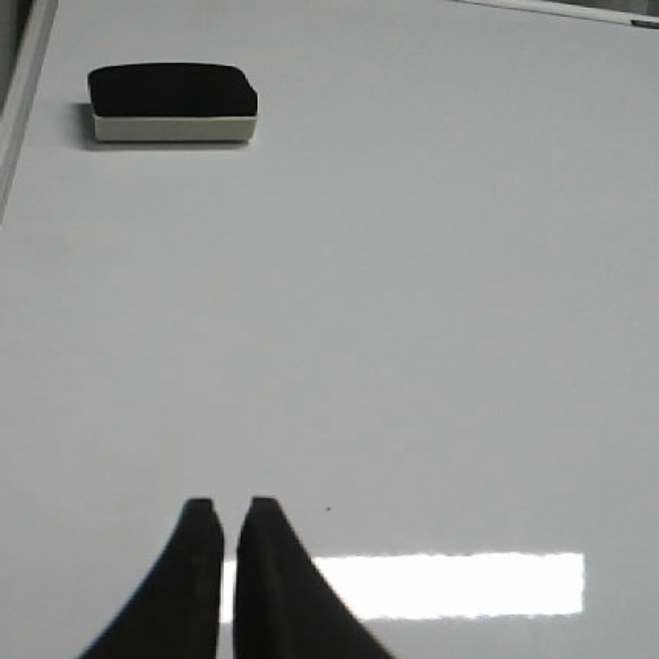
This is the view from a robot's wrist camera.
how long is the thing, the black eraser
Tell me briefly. Around 0.107 metres long.
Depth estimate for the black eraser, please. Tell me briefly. 0.481 metres or so.
